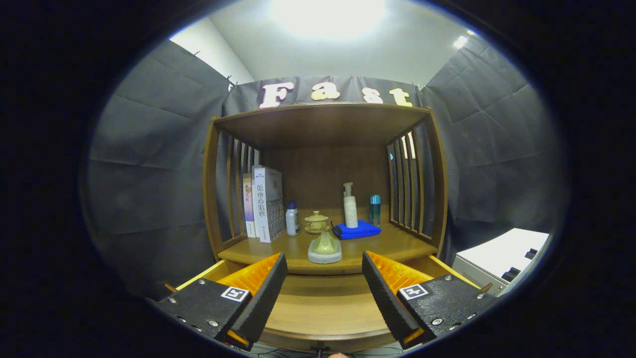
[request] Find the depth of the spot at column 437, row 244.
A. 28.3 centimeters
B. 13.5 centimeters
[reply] A. 28.3 centimeters
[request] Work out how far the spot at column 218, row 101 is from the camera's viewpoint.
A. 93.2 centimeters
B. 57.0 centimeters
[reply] A. 93.2 centimeters
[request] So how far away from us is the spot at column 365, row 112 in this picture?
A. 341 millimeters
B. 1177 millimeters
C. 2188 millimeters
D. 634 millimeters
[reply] A. 341 millimeters
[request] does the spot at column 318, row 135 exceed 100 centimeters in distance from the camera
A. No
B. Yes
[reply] A. No
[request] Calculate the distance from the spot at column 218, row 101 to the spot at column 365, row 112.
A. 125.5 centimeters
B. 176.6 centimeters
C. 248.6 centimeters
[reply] A. 125.5 centimeters
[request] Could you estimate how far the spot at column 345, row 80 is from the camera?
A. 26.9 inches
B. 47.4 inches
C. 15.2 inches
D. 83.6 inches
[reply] B. 47.4 inches
